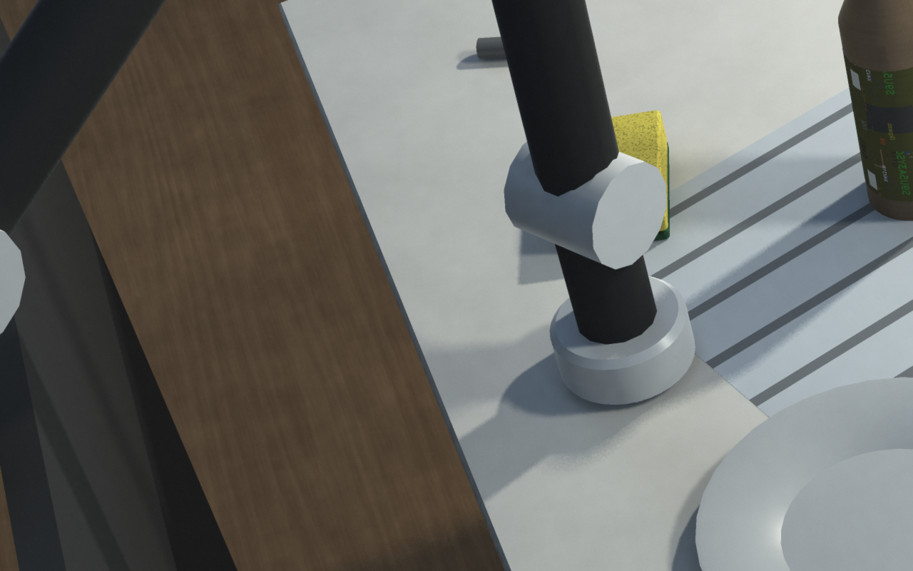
distance from camera to the spot at x=503, y=211? In centimetres, please. A rough figure will do.
159
distance from camera to the spot at x=869, y=549? In centimetres, please. A rough figure will do.
130
distance from camera to the spot at x=633, y=347? In centimetres, please. A rough figure will do.
141
